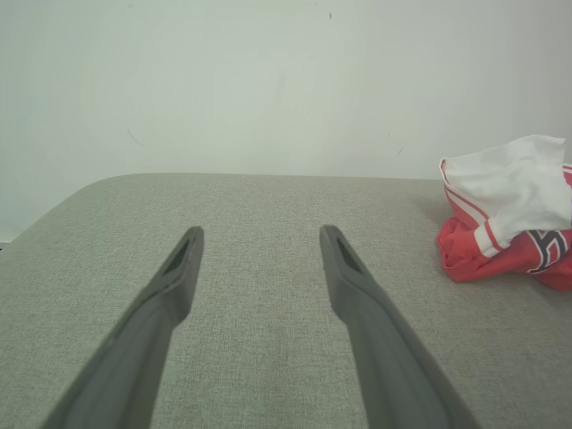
Report the depth value at pixel (326,128).
0.629 m
What's the depth of pixel (140,139) in this frame?
0.600 m
Compared with pixel (240,320), is pixel (150,77) closer to the camera?
no
Is pixel (316,59) nearer the camera than pixel (528,158), or is it the reverse?
pixel (528,158)
